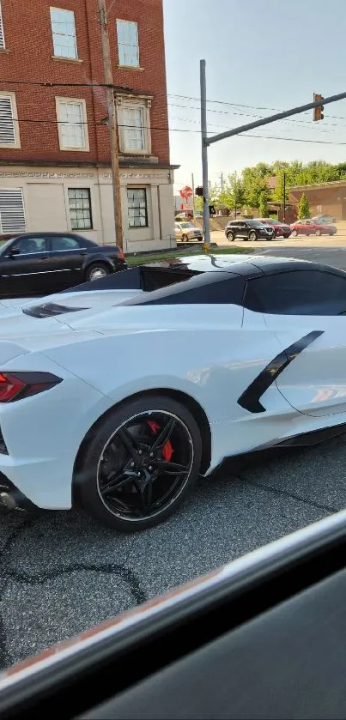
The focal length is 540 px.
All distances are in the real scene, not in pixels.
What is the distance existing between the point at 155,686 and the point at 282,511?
2.32 m

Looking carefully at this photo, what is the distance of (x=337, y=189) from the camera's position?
67438mm

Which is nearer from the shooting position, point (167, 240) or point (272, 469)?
point (272, 469)

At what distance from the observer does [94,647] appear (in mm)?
805

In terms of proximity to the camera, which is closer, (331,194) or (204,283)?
(204,283)

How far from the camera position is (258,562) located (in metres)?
0.98

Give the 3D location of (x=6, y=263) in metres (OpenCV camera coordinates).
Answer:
(-3.71, -2.14, 11.92)

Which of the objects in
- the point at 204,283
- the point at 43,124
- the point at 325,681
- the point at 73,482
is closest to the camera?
the point at 325,681

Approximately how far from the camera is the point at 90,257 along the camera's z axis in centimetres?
1329

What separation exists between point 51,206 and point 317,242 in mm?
19306

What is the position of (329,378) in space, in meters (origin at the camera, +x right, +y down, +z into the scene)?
(0.98, 0.12, 3.36)

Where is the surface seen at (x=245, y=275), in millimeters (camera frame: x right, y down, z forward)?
(448, -522, 3324)

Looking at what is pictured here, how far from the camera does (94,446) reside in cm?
250

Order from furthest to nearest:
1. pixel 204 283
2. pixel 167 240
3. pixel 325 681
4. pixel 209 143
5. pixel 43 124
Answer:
pixel 167 240 → pixel 43 124 → pixel 209 143 → pixel 204 283 → pixel 325 681

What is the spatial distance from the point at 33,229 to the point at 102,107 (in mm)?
6475

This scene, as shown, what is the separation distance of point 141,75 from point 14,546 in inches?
1053

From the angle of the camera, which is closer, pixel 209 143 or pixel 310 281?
pixel 310 281

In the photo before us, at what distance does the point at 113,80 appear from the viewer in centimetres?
2430

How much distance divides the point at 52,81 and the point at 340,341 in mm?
23794

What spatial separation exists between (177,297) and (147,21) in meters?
26.7

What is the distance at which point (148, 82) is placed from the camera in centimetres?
2555

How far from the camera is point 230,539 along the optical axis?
106 inches

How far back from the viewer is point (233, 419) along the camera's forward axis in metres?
2.94
